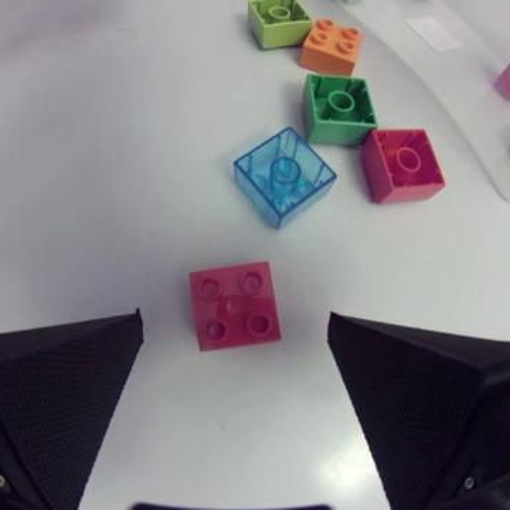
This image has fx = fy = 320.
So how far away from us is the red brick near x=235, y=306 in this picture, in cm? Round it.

12

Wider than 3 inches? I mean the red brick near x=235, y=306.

Nope

